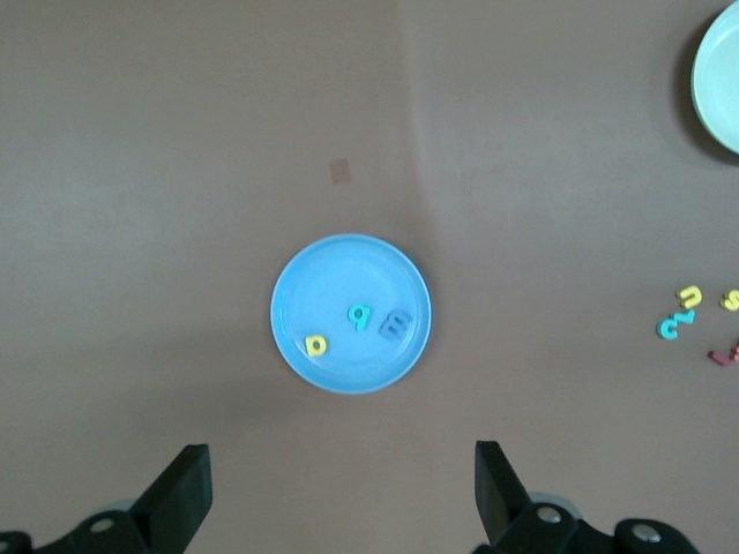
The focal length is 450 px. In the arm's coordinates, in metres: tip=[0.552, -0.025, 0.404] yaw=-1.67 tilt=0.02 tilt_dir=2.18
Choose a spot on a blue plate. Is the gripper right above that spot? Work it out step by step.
Blue plate: pixel (350, 299)
Spot straight below the gripper: (370, 298)
Offset right in the image ≈ -0.025 m
Offset up in the image ≈ 0.000 m
Image right, in the arm's axes = (cos(yaw), sin(yaw)) = (cos(-1.67), sin(-1.67)) = (-0.099, -0.995)
Image up, in the arm's axes = (-sin(yaw), cos(yaw)) = (0.995, -0.099)
Move = offset right · image right + offset up · image up = -0.025 · (-0.099, -0.995) + 0.000 · (0.995, -0.099) = (0.002, 0.025) m
New position = tip + move = (0.552, -0.025) + (0.002, 0.025) = (0.554, 0.000) m
Distance to move = √(0.002² + 0.025²) = 0.025 m
Lined up (within 0.02 m)? 0.025 ≥ 0.02, so no
